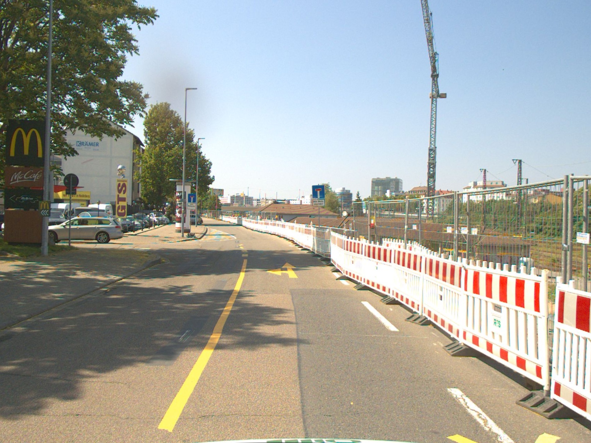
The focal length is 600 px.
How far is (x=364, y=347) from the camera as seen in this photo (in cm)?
741

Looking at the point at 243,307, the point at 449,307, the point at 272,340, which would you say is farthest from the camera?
the point at 243,307

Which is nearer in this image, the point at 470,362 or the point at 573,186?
the point at 573,186

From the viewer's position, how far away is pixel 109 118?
25301 mm

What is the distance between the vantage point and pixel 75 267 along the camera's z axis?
1698 cm

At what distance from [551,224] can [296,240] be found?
2856cm

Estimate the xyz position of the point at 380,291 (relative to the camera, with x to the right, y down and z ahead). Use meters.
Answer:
(1.86, 1.46, 13.14)

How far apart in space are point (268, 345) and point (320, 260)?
48.3 feet

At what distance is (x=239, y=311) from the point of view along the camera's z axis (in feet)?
33.2

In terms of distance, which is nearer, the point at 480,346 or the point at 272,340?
the point at 480,346

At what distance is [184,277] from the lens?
639 inches

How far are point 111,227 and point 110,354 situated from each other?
28438mm

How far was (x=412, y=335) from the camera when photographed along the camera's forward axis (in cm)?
823

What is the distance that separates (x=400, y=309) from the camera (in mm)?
10695

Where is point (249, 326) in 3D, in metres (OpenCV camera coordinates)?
(-0.66, 1.44, 8.58)

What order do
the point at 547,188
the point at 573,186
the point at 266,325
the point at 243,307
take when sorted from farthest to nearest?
the point at 243,307 > the point at 266,325 > the point at 547,188 > the point at 573,186

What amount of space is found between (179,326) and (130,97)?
18.0m

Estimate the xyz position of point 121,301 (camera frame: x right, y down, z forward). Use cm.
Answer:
(-332, 146, 1130)

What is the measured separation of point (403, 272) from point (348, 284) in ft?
12.4

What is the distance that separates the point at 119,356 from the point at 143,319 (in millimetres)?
2467

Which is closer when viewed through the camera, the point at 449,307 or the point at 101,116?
the point at 449,307

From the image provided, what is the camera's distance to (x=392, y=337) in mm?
8114

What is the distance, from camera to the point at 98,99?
21.6 metres
